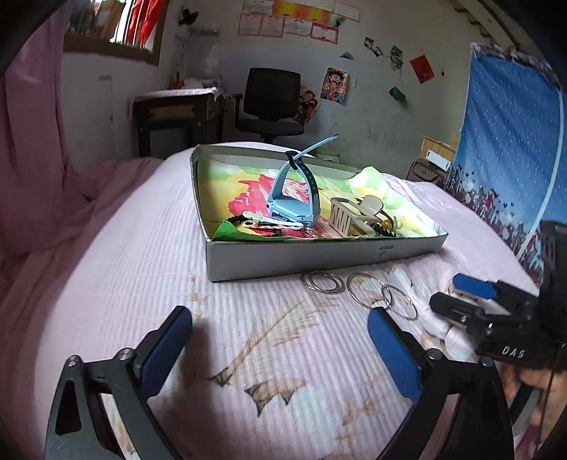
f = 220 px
please estimate depth for the spot at x=253, y=386 -> 3.5 inches
Using depth, how far is the spot at x=290, y=145 from the spot at x=253, y=386? -> 88.7 inches
Of the spot at x=446, y=299 and the spot at x=371, y=160, which sits deeper in the scene? -> the spot at x=371, y=160
The spot at x=290, y=145 is how far from the camera? -> 81.0 inches
